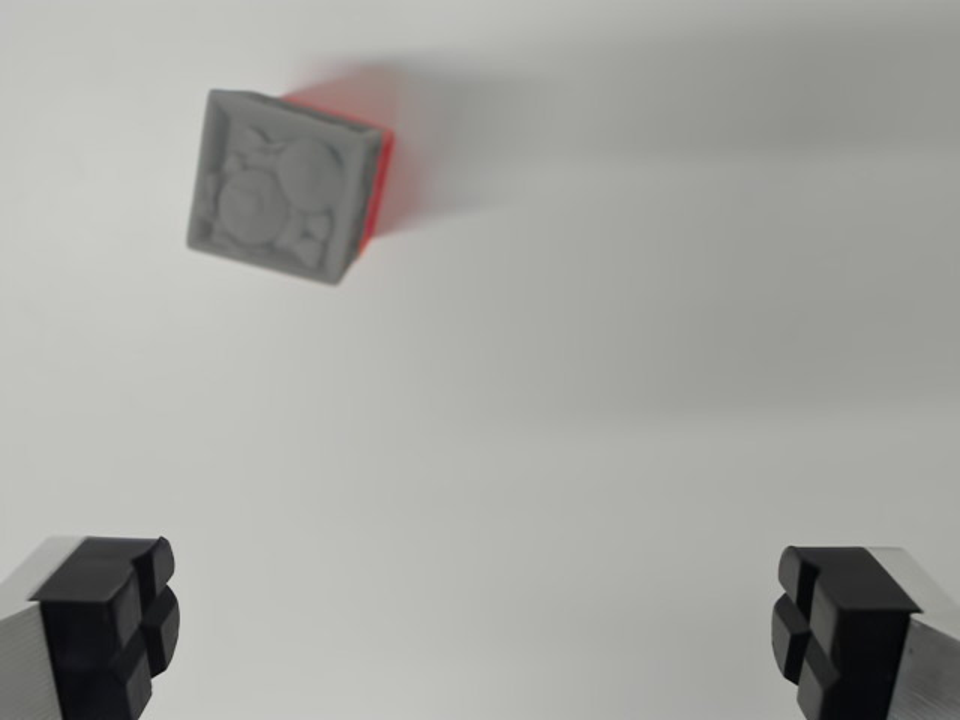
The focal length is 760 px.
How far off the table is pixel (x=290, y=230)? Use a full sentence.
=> Pixel (x=290, y=230) is 105mm above the table.
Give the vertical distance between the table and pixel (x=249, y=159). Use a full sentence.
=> Pixel (x=249, y=159) is 105mm above the table.
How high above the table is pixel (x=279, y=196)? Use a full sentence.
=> Measured up from the table, pixel (x=279, y=196) is at 105mm.
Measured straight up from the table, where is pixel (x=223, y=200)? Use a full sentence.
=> Relative to the table, the height of pixel (x=223, y=200) is 106mm.
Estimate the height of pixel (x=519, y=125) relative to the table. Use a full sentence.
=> Measured up from the table, pixel (x=519, y=125) is at 0mm.
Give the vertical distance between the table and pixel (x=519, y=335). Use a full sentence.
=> Relative to the table, the height of pixel (x=519, y=335) is 0mm.
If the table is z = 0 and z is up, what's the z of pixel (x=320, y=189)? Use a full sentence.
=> Pixel (x=320, y=189) is 106mm above the table.
